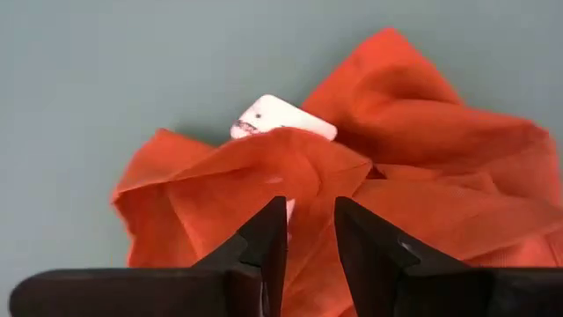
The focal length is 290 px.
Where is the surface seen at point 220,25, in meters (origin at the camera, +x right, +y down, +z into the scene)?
(-0.037, -0.078, 0.165)

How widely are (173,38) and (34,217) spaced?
19.0 cm

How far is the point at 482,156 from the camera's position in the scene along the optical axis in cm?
14.4

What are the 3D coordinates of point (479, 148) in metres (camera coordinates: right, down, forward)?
(0.099, -0.006, 0.142)

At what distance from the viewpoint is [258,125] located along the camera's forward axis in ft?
0.532

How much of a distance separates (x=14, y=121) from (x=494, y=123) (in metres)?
0.307

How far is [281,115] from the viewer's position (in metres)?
0.160

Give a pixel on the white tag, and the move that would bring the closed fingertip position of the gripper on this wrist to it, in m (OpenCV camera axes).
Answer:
(283, 117), offset (-0.010, -0.043, 0.050)

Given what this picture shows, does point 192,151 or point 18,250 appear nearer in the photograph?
point 192,151

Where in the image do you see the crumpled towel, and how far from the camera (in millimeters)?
(413, 167), 151 millimeters

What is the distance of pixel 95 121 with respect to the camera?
0.199 meters

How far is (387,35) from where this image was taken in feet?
0.481

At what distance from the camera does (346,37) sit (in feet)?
0.533

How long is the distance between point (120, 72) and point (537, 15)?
249mm

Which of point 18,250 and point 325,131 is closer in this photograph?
point 325,131

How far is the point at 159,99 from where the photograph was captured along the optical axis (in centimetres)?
18.5

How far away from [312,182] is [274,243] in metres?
0.080

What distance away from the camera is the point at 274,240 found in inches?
2.87
